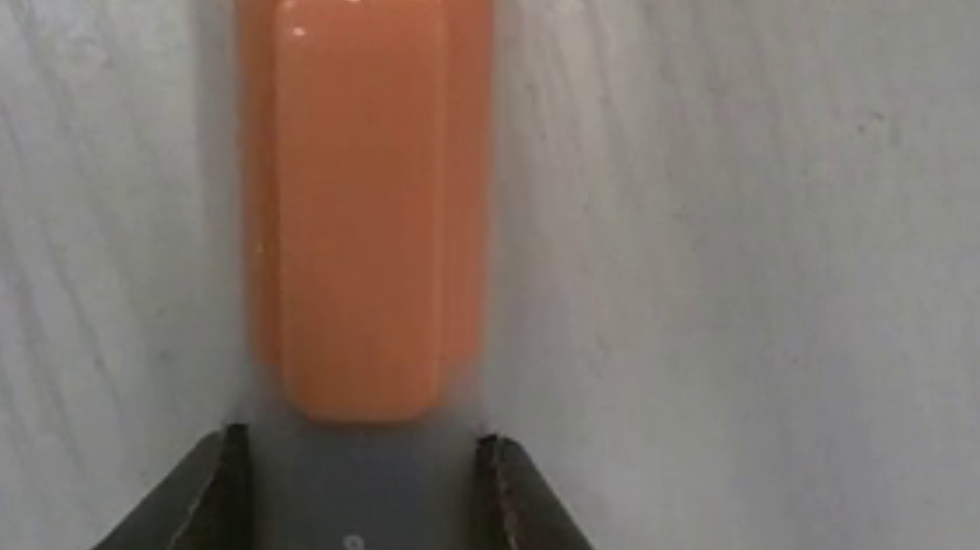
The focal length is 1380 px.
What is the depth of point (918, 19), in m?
0.133
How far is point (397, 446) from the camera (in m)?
0.133
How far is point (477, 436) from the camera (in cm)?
14.6
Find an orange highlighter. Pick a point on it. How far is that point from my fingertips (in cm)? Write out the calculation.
Where the fingertips would meet: pixel (362, 468), depth ≈ 14.9 cm
Orange highlighter: pixel (369, 15), depth ≈ 11.5 cm
Ahead = object depth - fingertip depth = 11.5 - 14.9 = -3.4 cm
Right of the fingertips ≈ 0.2 cm
Down from the fingertips ≈ -4.2 cm
Total distance = √(ahead² + right² + down²) = √((-3.4)² + 0.2² + (-4.2)²) = 5.4 cm
